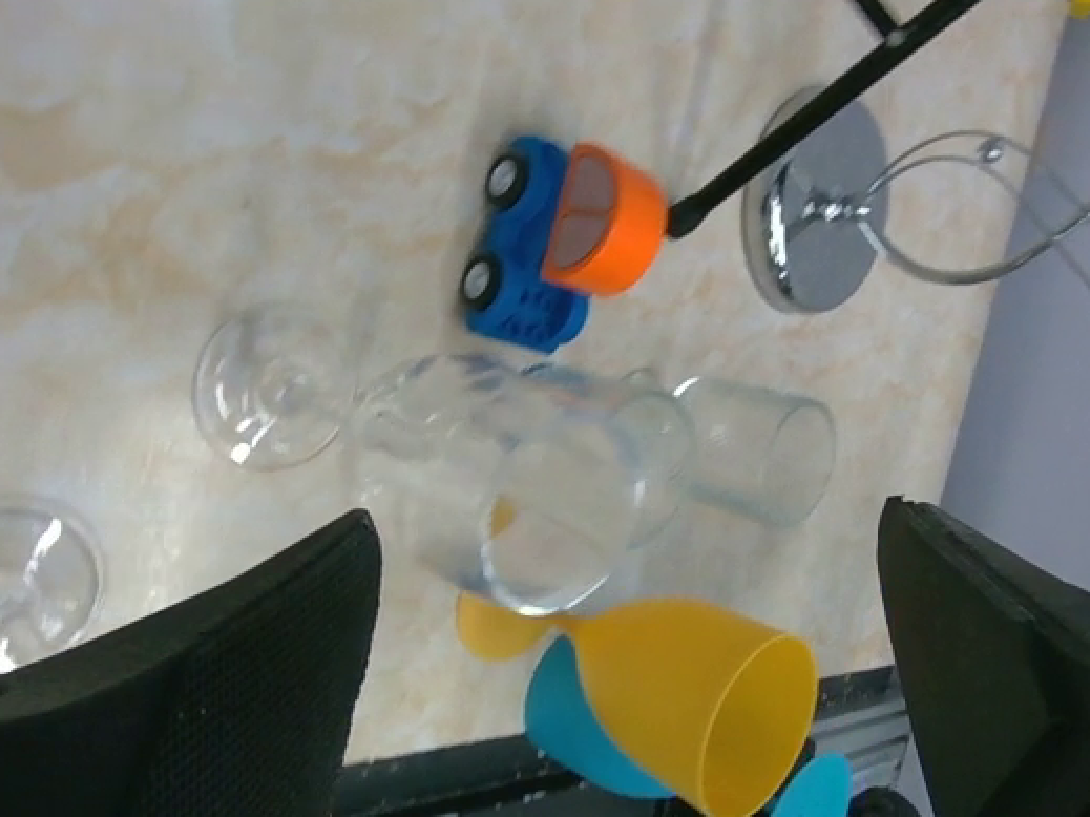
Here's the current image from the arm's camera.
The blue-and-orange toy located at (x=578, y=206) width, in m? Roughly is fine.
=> 0.08 meters
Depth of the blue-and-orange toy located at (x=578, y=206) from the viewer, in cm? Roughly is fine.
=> The depth is 40 centimeters.
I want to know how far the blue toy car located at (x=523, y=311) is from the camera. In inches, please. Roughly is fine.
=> The depth is 17 inches.
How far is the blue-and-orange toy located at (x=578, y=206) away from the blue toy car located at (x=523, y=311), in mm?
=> I get 60 millimeters.
